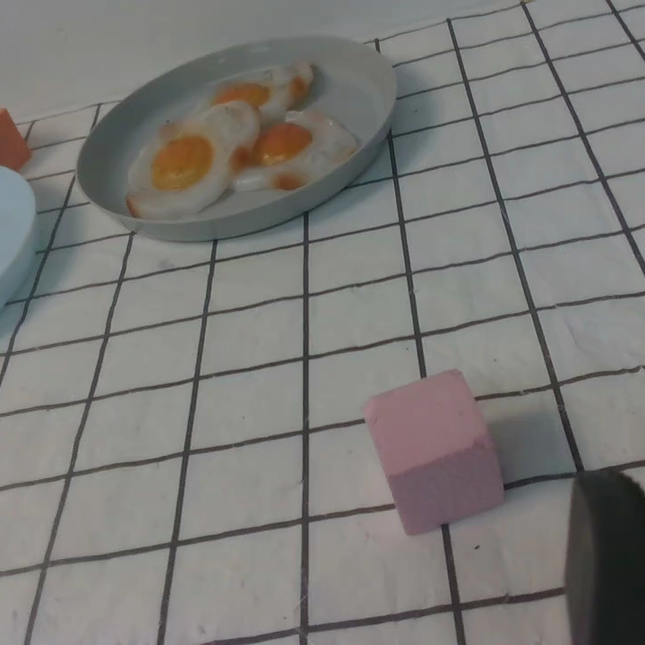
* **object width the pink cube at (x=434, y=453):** 0.035 meters
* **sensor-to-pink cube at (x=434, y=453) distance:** 0.250 meters
